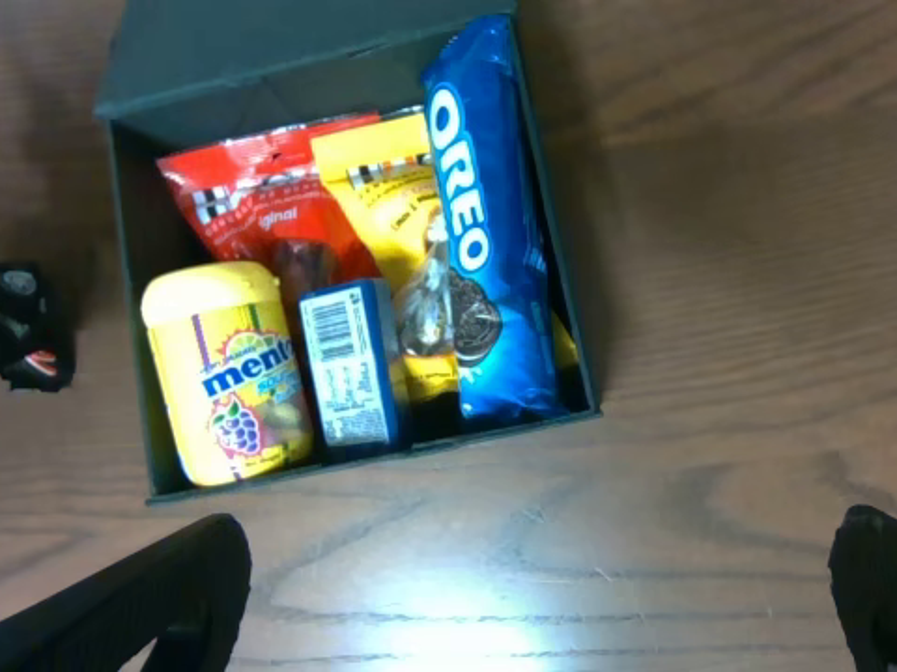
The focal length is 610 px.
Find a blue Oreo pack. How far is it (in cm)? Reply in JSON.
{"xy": [496, 243], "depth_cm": 24.7}
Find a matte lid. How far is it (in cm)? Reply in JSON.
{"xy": [197, 47], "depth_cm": 27.8}
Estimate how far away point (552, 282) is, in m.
0.279
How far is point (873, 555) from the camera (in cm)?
8.2
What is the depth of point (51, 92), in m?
0.370
